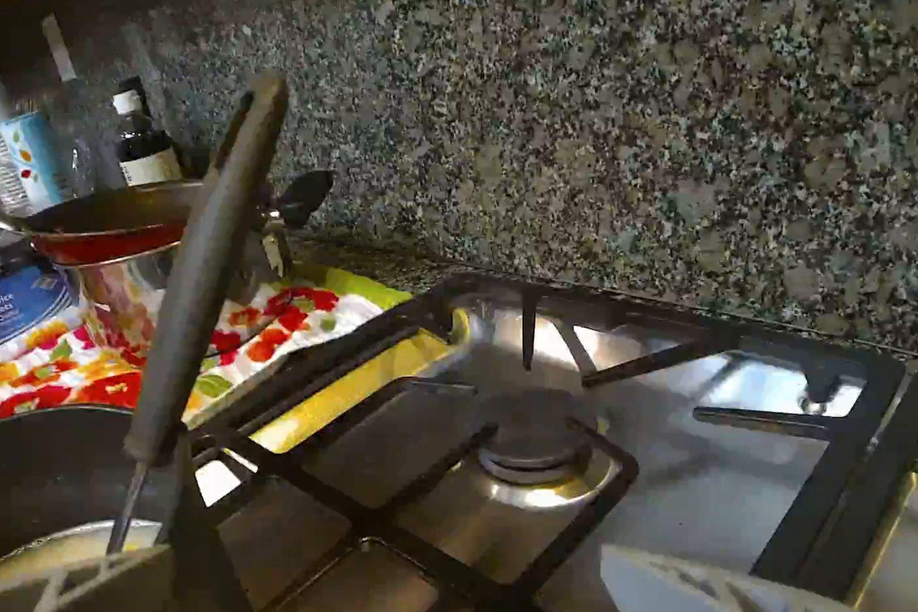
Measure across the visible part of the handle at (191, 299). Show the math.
Real size ≈ 12.1 cm
Edge pixels: (135, 460), (271, 75)
Apparent size = sqrt((271 - 135)^2 + (460 - 75)^2) = 408 px
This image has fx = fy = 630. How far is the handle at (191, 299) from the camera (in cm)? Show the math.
Distance = focal length * real size / apparent size = 630 * 12.1 / 408 = 18.7 cm
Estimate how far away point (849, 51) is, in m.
0.293
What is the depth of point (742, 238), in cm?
39.1
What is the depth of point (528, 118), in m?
0.461
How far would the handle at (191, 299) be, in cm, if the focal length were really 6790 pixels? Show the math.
Distance = focal length * real size / apparent size = 6790 * 12.1 / 408 = 201.4 cm
